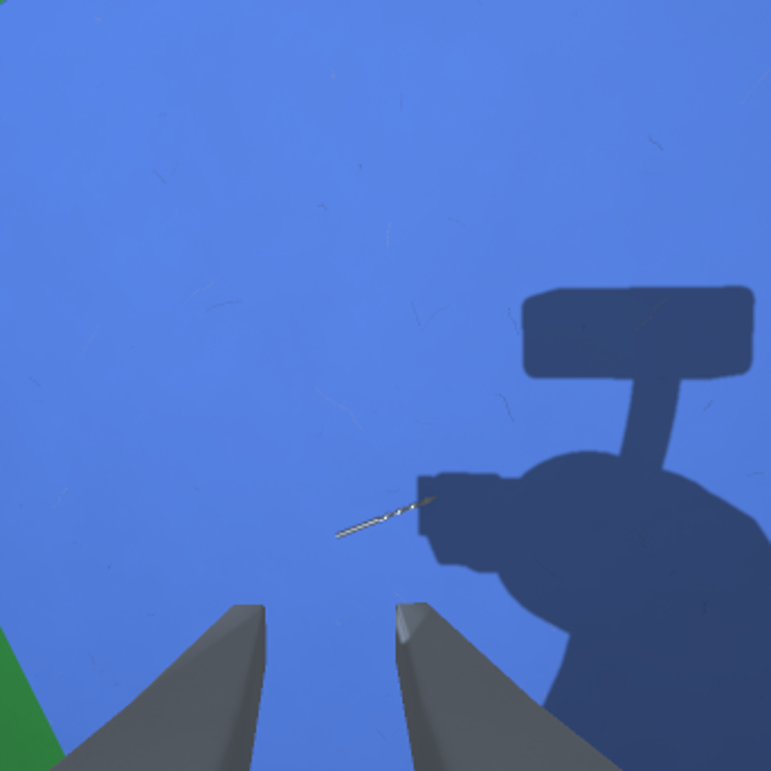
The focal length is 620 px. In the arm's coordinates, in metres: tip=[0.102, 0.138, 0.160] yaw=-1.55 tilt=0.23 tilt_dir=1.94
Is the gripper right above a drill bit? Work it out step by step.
Drill bit: pixel (378, 520)
Where the gripper would land: (405, 411)
Error right in the picture ≈ -0.013 m
Error up in the picture ≈ -0.059 m
Picture right, in the arm's axes = (cos(yaw), sin(yaw)) = (cos(-1.55), sin(-1.55)) = (0.021, -1.000)
Picture up, in the arm's axes = (-sin(yaw), cos(yaw)) = (1.000, 0.021)
Move = error right · picture right + error up · picture up = -0.013 · (0.021, -1.000) + (-0.059) · (1.000, 0.021) = (-0.059, 0.012) m
Target = tip + move = (0.102, 0.138) + (-0.059, 0.012) = (0.043, 0.150) m
Distance to move = √((-0.059)² + 0.012²) = 0.060 m
Lined up (within 0.02 m)? 0.060 ≥ 0.02, so no
